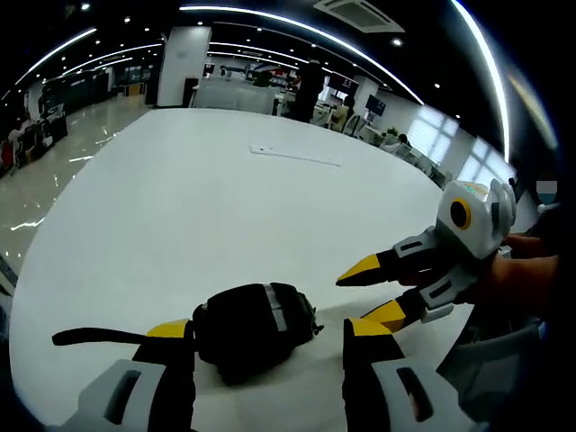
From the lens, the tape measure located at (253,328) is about 3.4 inches away.
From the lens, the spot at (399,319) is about 4.6 inches away.
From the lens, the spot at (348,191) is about 16.5 inches away.
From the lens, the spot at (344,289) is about 8.8 inches away.
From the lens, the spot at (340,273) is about 9.5 inches away.
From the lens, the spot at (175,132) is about 17.7 inches away.
